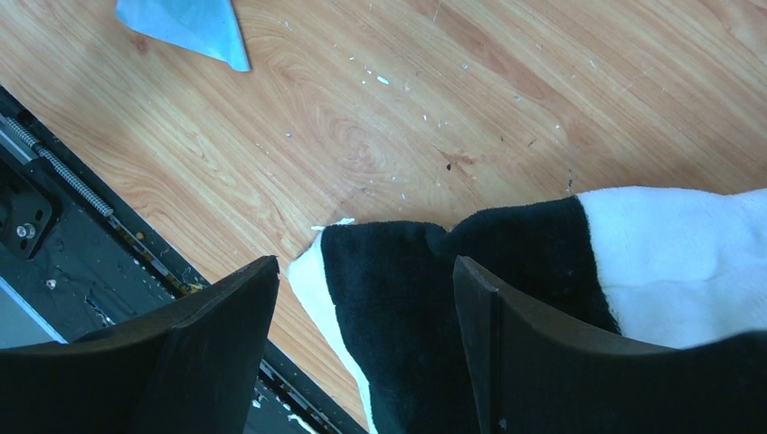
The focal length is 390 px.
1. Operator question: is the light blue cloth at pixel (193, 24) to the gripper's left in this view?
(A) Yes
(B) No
(A) Yes
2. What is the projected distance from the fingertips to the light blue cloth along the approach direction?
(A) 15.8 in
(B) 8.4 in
(B) 8.4 in
